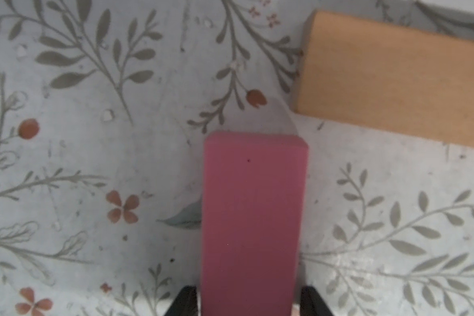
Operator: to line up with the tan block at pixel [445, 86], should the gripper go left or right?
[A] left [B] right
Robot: B
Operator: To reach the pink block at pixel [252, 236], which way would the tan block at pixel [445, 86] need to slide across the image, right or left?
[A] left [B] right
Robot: A
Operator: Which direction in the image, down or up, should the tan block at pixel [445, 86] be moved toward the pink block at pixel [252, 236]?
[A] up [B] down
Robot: B
